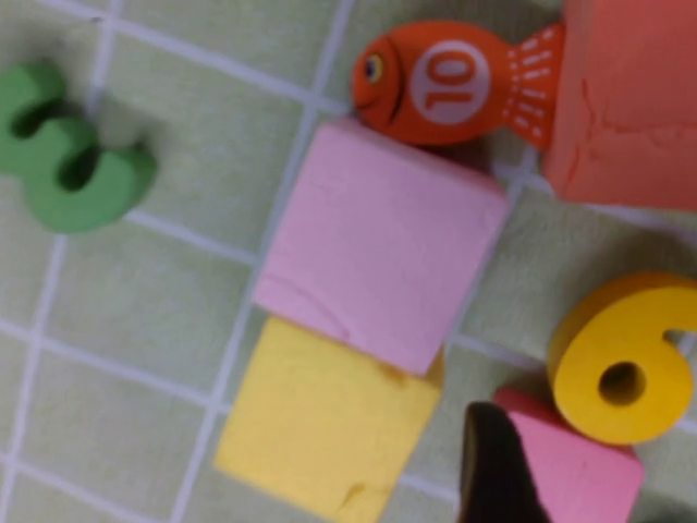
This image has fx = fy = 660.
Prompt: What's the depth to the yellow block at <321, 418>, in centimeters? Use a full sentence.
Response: The range from the camera to the yellow block at <321, 418> is 13 cm.

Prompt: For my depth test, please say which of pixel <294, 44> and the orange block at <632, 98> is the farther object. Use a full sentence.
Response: Seen from the camera, of pixel <294, 44> and the orange block at <632, 98> the further one is pixel <294, 44>.

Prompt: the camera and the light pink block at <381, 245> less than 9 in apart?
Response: yes

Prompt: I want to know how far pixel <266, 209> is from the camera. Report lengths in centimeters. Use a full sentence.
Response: Pixel <266, 209> sits 16 cm from the camera.

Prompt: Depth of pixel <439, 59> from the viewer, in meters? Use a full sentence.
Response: From the lens, pixel <439, 59> is about 0.13 m away.

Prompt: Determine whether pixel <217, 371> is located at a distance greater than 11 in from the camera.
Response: no

